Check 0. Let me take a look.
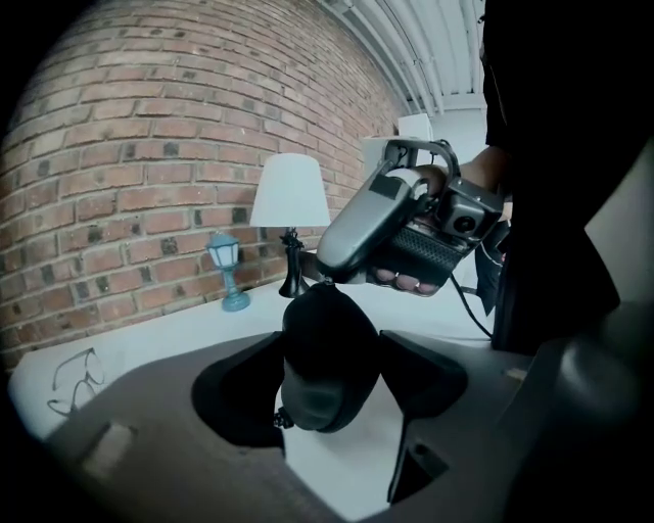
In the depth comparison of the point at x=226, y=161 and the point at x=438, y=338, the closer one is the point at x=438, y=338.
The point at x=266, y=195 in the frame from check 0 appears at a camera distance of 31.2 cm.
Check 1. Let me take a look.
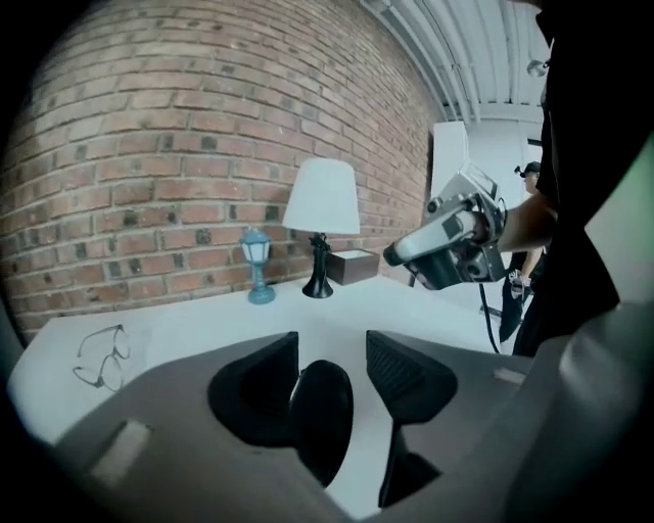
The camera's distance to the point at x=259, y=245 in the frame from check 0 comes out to 45.6 cm.
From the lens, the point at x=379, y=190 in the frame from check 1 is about 73.4 cm away.
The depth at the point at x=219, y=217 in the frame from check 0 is 35.0 cm.
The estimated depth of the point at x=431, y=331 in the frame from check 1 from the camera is 30.5 cm.
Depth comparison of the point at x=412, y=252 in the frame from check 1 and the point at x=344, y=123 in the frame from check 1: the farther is the point at x=344, y=123 in the frame from check 1.
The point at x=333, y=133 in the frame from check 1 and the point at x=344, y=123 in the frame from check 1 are 8.2 cm apart.
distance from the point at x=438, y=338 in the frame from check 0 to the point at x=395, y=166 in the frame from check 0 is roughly 30.3 cm
